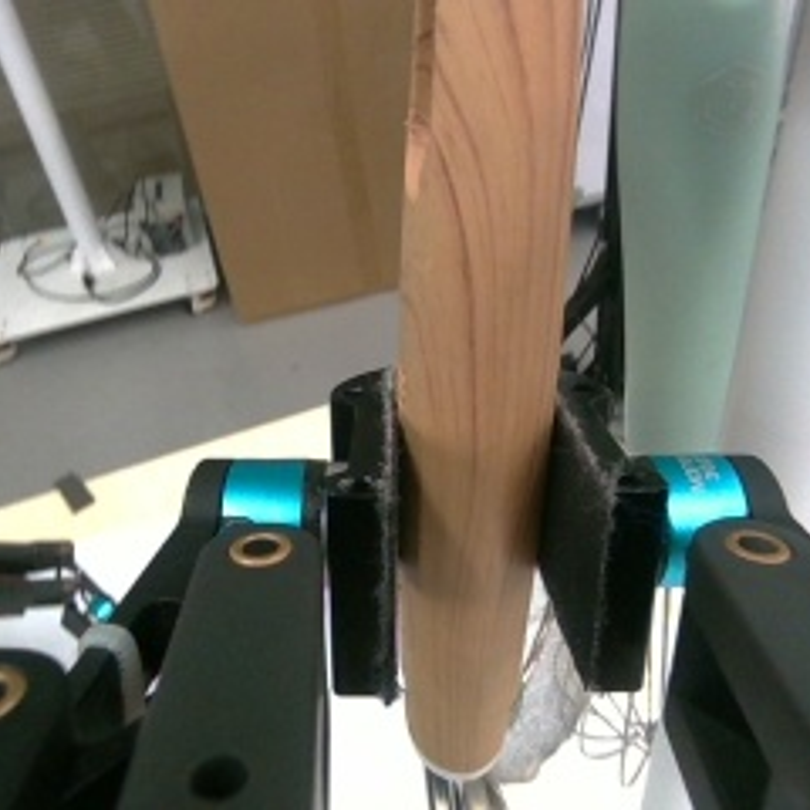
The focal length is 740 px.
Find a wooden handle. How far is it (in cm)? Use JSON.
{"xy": [494, 48], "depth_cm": 7.3}
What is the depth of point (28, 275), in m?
2.215
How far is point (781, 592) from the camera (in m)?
0.064
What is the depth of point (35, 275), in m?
2.208
